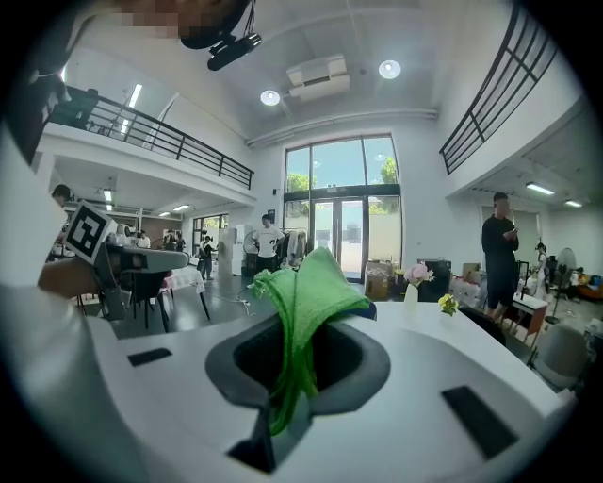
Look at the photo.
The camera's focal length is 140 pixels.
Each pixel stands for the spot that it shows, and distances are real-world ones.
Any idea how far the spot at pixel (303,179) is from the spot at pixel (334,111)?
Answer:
2.31 metres
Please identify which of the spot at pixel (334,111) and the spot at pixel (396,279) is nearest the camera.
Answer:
the spot at pixel (396,279)
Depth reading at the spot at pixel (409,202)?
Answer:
2.95 metres
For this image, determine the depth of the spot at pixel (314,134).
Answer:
3.87 metres
